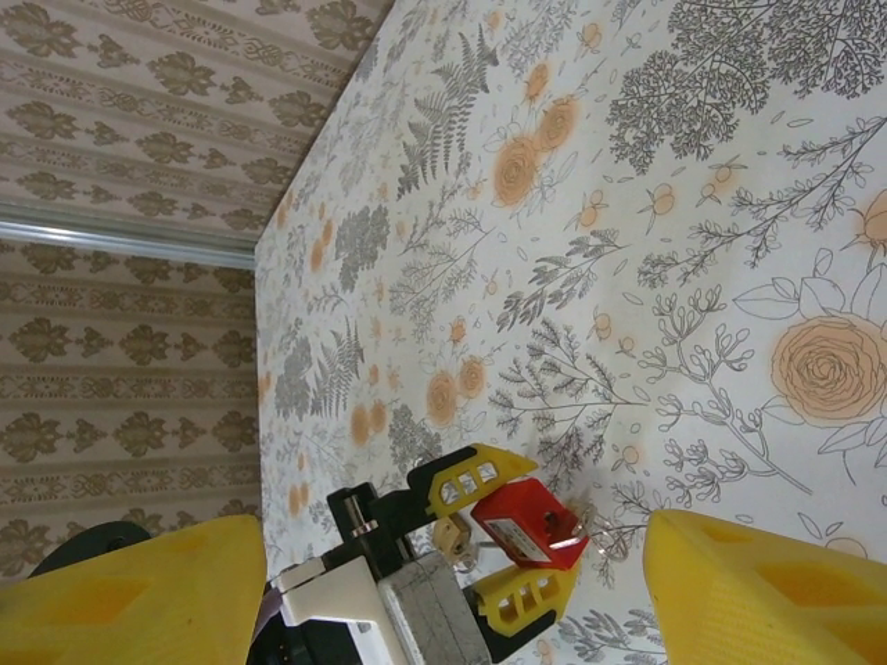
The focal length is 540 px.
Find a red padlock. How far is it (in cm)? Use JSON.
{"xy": [521, 516], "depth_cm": 23.5}
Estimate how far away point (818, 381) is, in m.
0.200
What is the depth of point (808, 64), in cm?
21.0
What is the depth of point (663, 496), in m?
0.250
